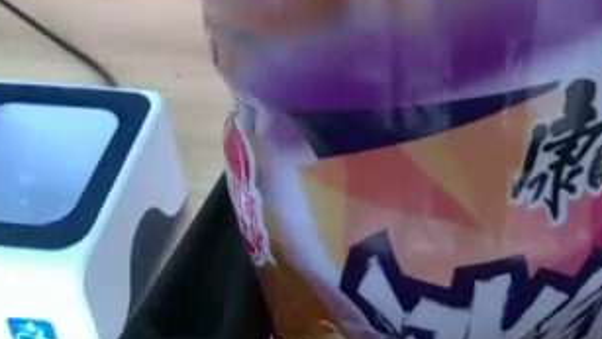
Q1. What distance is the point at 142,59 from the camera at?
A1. 46.4 centimeters.

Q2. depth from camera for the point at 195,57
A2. 46.4 centimeters.

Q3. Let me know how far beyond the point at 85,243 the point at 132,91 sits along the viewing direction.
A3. 6.2 centimeters.

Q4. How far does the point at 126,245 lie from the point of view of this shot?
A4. 27.3 centimeters.

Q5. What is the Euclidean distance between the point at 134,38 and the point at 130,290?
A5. 26.3 centimeters.

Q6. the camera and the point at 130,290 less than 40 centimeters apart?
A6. Yep.

